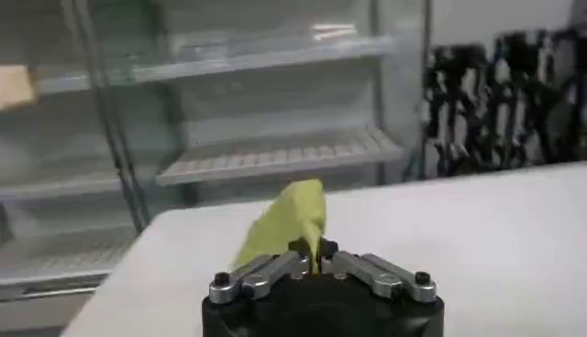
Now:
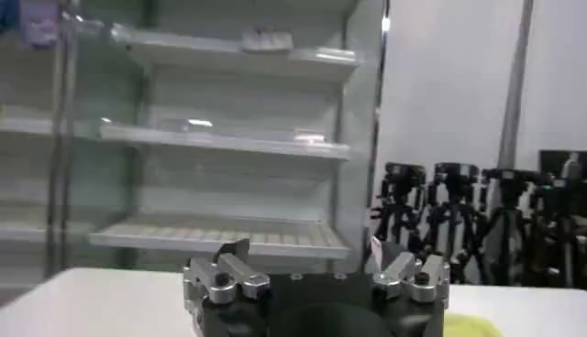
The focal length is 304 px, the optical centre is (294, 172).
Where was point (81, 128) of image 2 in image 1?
[114, 76]
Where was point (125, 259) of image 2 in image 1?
[189, 192]
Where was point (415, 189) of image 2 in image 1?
[471, 70]
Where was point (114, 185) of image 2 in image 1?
[160, 126]
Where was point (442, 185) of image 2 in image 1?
[502, 60]
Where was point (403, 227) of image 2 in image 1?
[458, 116]
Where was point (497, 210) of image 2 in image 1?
[568, 78]
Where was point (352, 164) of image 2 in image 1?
[397, 55]
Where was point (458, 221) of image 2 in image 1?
[519, 98]
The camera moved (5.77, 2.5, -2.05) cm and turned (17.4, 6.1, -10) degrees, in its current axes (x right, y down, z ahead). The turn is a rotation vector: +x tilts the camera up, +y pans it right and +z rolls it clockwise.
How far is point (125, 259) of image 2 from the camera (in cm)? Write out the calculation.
Match in image 1: (189, 192)
Lens distortion: small
With the camera's turn undone = (189, 192) rotated by (-17.4, -6.1, 10) degrees = (133, 268)
Shift in y = 268 - 259 = 9 px, too small to triangulate
Depth ~ 133.3 cm
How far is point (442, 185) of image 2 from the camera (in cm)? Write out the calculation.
Match in image 1: (502, 60)
Lens distortion: small
With the camera's turn undone = (502, 60) rotated by (-17.4, -6.1, 10) degrees = (457, 191)
Shift in x = 457 - 442 = 15 px
Pixels from centre = 457 - 294 = 163 px
Depth = (focal length * move right - pixels from centre * move ahead) / shift = (304 * 5.77 - 163 * (-2.05)) / 15 = (1754.08 - (-334.15)) / 15 = 2088.23 / 15 = 139.2 cm
